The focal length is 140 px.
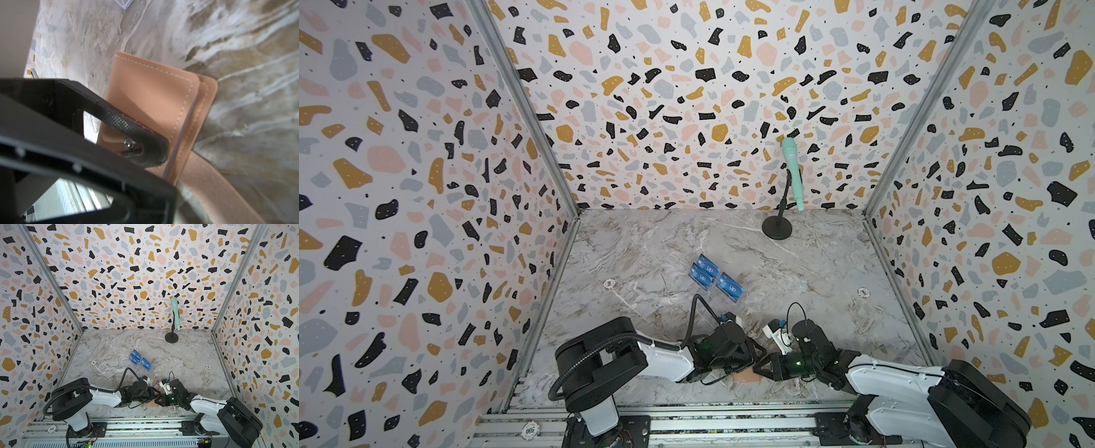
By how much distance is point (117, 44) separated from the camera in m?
0.14

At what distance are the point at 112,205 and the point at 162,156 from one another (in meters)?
0.04

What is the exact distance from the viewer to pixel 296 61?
62 mm

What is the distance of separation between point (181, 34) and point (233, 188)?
8.8 cm

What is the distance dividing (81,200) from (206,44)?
24.5cm

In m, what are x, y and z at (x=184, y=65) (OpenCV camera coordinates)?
(0.022, -0.028, 0.093)

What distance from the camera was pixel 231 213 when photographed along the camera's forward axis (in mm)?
76

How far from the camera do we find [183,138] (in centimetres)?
8.6

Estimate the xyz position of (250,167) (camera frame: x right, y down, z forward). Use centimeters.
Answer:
(4.7, 2.4, 7.2)

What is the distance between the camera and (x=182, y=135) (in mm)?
85

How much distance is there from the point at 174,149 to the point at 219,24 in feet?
0.23

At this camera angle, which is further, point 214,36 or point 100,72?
point 100,72

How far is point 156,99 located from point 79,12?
207 millimetres

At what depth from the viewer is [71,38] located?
22.1 centimetres

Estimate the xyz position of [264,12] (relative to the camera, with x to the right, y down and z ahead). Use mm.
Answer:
(50, -42, 67)

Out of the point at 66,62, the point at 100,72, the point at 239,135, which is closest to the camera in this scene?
the point at 239,135

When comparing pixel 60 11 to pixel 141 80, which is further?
pixel 60 11

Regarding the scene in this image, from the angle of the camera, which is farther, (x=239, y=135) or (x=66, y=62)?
(x=66, y=62)

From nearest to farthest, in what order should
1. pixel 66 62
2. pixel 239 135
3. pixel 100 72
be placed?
pixel 239 135 < pixel 100 72 < pixel 66 62

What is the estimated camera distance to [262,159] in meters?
0.07

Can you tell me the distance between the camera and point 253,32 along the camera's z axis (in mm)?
70

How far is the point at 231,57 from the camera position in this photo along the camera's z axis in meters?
0.08
